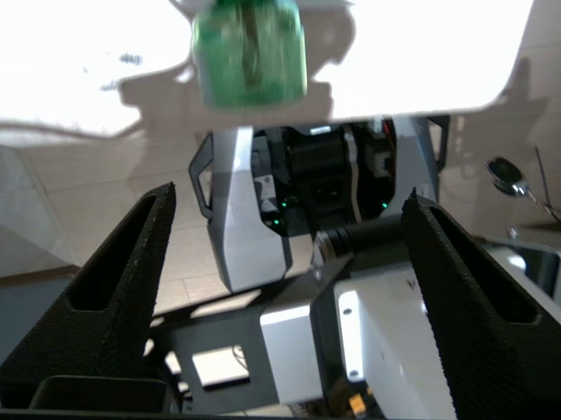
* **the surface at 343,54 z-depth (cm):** 24
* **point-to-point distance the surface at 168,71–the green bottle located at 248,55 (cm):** 10
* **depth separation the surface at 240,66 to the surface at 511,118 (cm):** 112
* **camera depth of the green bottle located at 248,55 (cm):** 15
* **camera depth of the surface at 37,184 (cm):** 109
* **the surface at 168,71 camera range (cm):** 23
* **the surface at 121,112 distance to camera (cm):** 24
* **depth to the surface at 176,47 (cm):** 22
